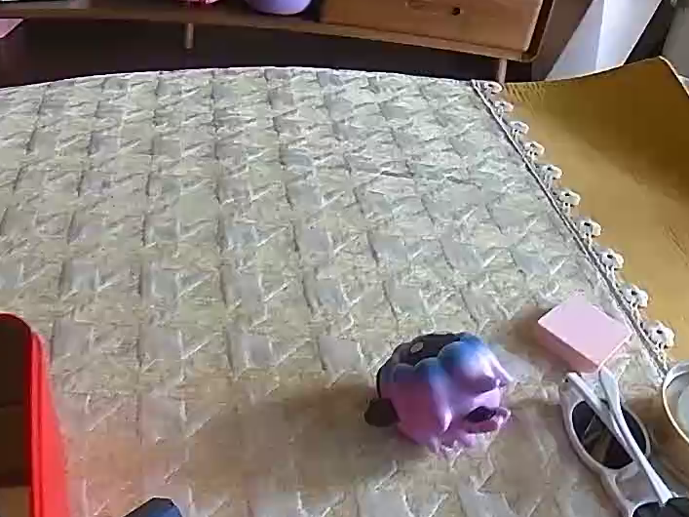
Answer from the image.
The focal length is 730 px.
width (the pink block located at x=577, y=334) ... 41mm
